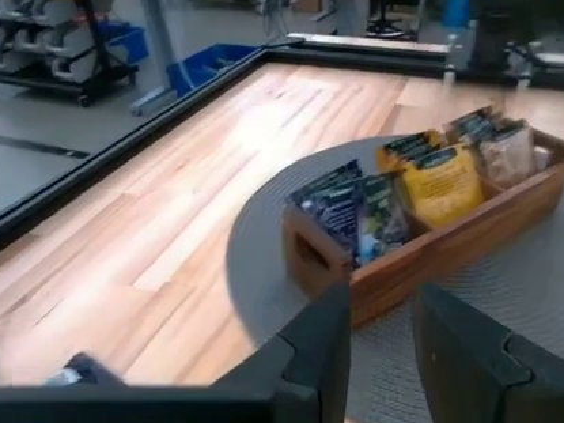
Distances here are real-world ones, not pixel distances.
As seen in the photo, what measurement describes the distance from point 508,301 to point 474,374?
0.880 ft

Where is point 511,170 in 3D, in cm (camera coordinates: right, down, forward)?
(18.7, -3.3, 33.7)

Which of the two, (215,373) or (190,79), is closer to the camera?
(215,373)

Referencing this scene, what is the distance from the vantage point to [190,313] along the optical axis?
1.053ft

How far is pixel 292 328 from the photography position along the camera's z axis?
7.7 cm

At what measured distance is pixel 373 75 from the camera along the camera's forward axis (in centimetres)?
69.0

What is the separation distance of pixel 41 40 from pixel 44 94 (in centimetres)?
45.4

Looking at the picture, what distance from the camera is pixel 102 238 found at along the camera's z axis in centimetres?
40.2

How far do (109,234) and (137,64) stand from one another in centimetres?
325.9

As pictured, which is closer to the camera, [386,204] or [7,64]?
[386,204]

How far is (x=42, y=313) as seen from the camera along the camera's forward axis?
1.101 ft

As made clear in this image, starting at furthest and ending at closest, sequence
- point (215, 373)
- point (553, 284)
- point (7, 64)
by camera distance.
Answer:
point (7, 64)
point (553, 284)
point (215, 373)

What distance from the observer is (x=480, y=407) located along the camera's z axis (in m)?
0.062

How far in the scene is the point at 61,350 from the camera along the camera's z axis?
30.6 centimetres

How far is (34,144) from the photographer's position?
2.579m

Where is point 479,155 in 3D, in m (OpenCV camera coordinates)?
(0.158, -0.045, 0.337)

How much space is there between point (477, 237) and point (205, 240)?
0.223 meters

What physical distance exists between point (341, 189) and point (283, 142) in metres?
0.236

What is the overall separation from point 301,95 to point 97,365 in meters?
0.462

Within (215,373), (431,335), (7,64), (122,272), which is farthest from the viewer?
(7,64)

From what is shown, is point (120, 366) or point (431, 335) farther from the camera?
point (120, 366)

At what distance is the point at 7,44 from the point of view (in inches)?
117.71

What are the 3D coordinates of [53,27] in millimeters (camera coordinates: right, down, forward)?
(-1304, -1059, 2764)
